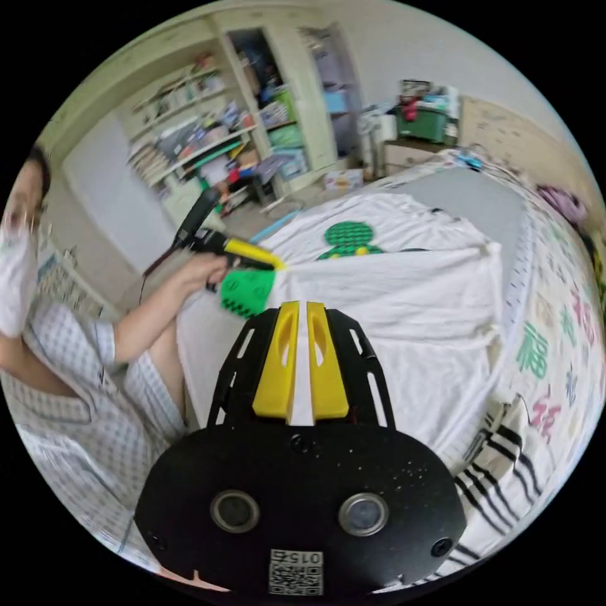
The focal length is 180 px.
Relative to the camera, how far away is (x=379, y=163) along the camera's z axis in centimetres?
126.7

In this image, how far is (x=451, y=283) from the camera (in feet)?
0.769

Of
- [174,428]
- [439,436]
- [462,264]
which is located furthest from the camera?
[174,428]

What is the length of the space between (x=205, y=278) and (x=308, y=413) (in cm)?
28.2

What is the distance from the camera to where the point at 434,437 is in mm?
139

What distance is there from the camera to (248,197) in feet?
6.241

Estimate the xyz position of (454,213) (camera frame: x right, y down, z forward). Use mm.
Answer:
(408, -255, 342)

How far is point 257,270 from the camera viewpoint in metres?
0.321

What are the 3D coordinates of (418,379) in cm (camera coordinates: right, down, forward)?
(14.1, 9.0, 18.4)

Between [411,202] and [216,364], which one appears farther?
[411,202]

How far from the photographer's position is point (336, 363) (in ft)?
0.249

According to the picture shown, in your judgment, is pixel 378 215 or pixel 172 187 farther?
pixel 172 187

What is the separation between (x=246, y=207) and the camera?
188.9 centimetres

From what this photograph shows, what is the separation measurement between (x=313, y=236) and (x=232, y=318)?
259 millimetres

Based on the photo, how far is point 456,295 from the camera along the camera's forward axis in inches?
8.71

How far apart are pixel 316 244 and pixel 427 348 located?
29.6 centimetres

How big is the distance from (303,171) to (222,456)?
2.341 metres

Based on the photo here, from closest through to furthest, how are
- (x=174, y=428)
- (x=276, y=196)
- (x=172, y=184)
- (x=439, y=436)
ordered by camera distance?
(x=439, y=436) < (x=174, y=428) < (x=172, y=184) < (x=276, y=196)

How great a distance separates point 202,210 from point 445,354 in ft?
1.363

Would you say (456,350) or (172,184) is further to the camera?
(172,184)

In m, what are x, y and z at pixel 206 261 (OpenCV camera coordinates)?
(-0.175, -0.080, 0.284)

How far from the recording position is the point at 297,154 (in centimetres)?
154.6

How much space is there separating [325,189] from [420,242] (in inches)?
66.87
